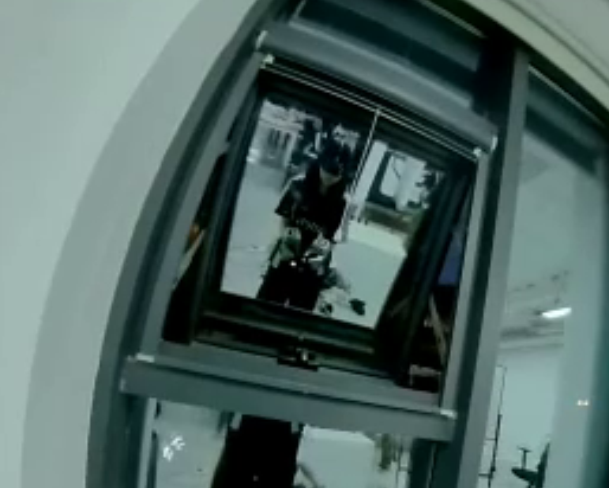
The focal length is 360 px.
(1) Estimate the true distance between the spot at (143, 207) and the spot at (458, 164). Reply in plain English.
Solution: It comes to 80.1 cm.
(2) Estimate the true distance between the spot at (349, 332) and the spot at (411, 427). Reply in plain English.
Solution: It comes to 27.1 cm.
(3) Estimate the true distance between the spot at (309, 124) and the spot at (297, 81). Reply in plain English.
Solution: It comes to 13.2 cm.
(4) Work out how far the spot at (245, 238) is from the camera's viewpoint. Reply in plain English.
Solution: Roughly 86.0 cm from the viewpoint.
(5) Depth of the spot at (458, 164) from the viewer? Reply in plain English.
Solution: I'd estimate 100.2 cm.
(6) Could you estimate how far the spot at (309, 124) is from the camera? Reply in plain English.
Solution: Somewhere near 96.8 cm.
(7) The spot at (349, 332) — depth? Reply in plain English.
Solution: Its depth is about 82.2 cm.
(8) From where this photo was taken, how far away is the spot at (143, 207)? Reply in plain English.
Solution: Roughly 75.3 cm from the viewpoint.
